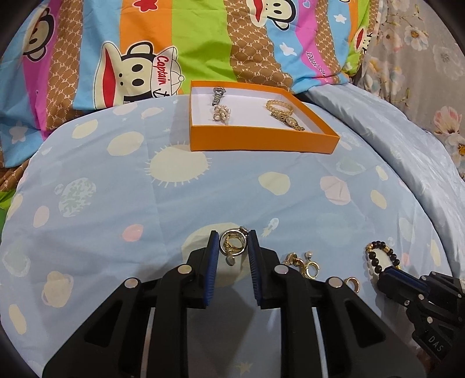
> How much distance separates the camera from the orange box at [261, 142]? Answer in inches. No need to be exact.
8 in
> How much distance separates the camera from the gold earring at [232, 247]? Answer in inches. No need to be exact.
5 in
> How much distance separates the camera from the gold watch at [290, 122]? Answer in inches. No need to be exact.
11 in
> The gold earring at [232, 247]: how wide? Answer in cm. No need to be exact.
2 cm
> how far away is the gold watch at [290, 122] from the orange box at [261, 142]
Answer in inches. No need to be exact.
4 in
